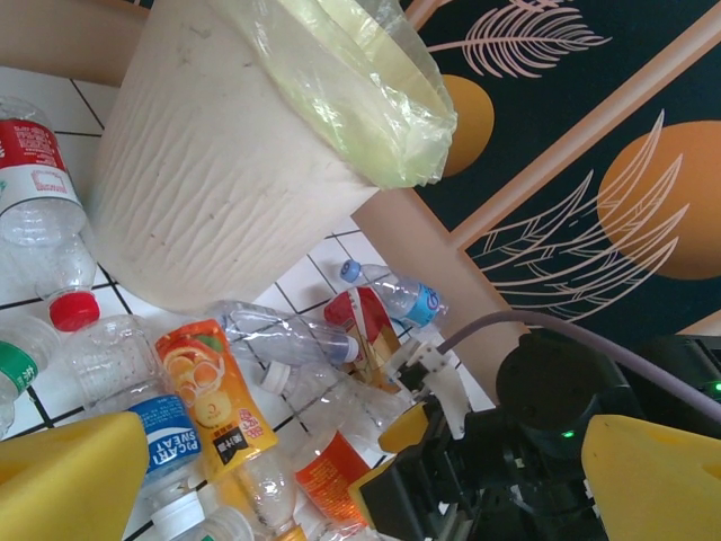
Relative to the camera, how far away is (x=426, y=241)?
85.2 cm

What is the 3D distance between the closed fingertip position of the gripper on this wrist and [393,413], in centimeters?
49.8

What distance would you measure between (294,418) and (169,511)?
18.4 cm

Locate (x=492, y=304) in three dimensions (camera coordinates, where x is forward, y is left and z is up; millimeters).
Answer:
(816, -246, -58)

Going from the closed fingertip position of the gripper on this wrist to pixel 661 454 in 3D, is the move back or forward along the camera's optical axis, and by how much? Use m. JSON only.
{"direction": "back", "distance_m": 0.021}

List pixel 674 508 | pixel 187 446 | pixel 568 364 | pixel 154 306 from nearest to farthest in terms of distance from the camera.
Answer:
pixel 674 508 → pixel 568 364 → pixel 187 446 → pixel 154 306

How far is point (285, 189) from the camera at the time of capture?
342 millimetres

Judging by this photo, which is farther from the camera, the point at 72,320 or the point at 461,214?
the point at 461,214

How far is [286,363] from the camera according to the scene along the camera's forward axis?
49.3 centimetres

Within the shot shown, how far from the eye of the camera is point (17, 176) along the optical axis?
35.2 centimetres

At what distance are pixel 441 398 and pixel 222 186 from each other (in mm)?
232

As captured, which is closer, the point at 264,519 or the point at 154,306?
the point at 264,519

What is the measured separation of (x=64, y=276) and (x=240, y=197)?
18.2cm

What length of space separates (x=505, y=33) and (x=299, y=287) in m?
0.534

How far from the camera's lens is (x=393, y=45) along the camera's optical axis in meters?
0.483

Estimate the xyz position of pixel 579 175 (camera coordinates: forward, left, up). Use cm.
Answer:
(71.0, -35.5, 15.7)

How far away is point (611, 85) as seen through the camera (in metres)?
0.666

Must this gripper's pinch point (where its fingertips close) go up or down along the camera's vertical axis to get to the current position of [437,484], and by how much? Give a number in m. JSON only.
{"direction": "down", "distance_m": 0.118}

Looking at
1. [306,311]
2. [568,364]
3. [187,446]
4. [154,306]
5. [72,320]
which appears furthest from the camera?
[306,311]

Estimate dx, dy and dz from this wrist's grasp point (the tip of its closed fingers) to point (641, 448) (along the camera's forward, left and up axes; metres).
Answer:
(-0.017, -0.048, 0.004)

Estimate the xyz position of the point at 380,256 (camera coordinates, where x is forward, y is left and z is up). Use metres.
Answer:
(0.830, -0.041, 0.031)

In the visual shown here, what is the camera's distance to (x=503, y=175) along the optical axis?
0.767 metres

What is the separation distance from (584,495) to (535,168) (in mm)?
499

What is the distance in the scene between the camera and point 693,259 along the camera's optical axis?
0.661 metres

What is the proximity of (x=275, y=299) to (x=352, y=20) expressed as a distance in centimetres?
33.2

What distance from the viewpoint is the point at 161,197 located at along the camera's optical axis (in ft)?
1.175
